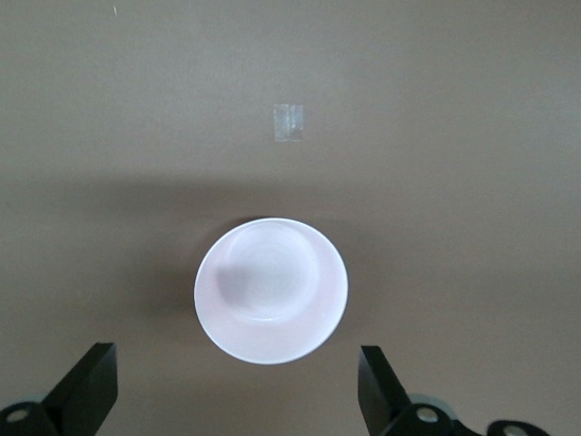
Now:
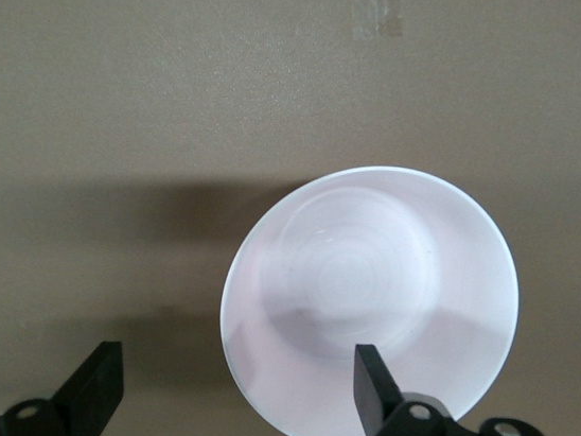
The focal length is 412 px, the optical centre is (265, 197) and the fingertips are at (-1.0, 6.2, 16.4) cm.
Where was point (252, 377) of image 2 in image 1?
[210, 322]
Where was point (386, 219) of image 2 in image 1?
[291, 241]
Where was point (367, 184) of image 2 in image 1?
[280, 223]
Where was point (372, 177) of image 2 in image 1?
[283, 221]
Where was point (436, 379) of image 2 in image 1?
[308, 330]
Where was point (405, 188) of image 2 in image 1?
[302, 229]
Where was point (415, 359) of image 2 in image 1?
[301, 320]
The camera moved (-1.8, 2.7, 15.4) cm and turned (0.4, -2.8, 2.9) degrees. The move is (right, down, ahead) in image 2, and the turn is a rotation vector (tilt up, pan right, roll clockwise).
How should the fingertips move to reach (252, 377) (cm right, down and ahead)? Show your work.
Match in image 1: (210, 322)
Lens distortion: small
Corrected for the turn = (210, 322) rotated by (-0.4, 2.8, -2.9) degrees = (237, 327)
Parallax in y = 327 - 377 = -50 px
Pixels from centre = 327 - 197 = 130 px
Depth = (focal length · move down - pixels from centre · move ahead) / parallax = (412 · 2.7 - 130 · 15.4) / (-50) = (1112.4 - 2002) / (-50) = -889.6 / (-50) = 17.8 cm
Right of the camera = (x - centre x) · depth / focal length = (252 - 265) · 17.8 / 412 = -0.6 cm
Down from the camera = (y - centre y) · depth / focal length = (377 - 197) · 17.8 / 412 = 7.8 cm
From the fingertips = (right, down, depth) - fingertips = (-0.6, 7.8, 17.8) - (-1.0, 6.2, 16.4) = (0.4, 1.6, 1.4) cm
Between the fingers? maybe
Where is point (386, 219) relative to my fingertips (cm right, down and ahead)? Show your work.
Match in image 1: (291, 241)
Lens distortion: small
Corrected for the turn = (291, 241) rotated by (-0.4, 2.8, -2.9) degrees = (314, 242)
Parallax in x = 314 - 386 = -72 px
Pixels from centre = 314 - 265 = 49 px
Depth = (focal length · move right - pixels from centre · move ahead) / parallax = (412 · (-1.8) - 49 · 15.4) / (-72) = (-741.6 - 754.6) / (-72) = -1496.2 / (-72) = 20.8 cm
Right of the camera = (x - centre x) · depth / focal length = (386 - 265) · 20.8 / 412 = 6.1 cm
Down from the camera = (y - centre y) · depth / focal length = (219 - 197) · 20.8 / 412 = 1.1 cm
From the fingertips = (right, down, depth) - fingertips = (6.1, 1.1, 20.8) - (-1.0, 6.2, 16.4) = (7.1, -5.1, 4.4) cm
Between the fingers? no
